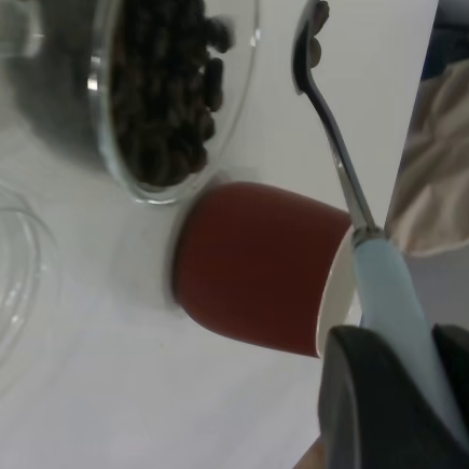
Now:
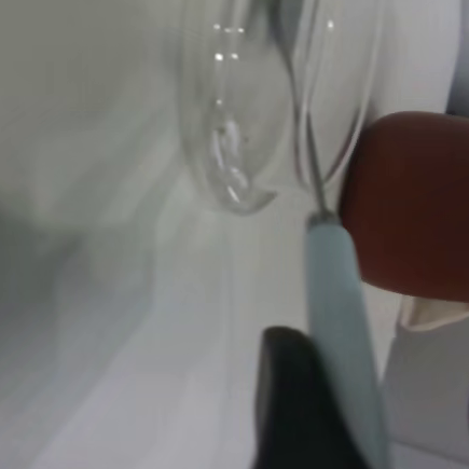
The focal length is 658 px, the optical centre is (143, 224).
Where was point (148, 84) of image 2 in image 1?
out of view
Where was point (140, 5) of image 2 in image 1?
out of view
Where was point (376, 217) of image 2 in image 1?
[190, 295]
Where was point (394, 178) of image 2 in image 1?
[199, 266]
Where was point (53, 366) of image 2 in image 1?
out of view
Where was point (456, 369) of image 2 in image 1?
[454, 287]
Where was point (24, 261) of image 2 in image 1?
out of view
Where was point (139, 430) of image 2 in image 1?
out of view
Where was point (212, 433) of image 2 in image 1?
out of view
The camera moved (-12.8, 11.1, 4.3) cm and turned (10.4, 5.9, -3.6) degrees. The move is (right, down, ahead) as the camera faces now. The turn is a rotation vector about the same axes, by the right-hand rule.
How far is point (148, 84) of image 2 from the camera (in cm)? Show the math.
Match in image 1: out of view, so can't triangulate
Depth by eye ≈ 13.1 cm
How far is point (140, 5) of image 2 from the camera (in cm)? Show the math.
Match in image 1: out of view, so can't triangulate
Depth by eye ≈ 12.2 cm
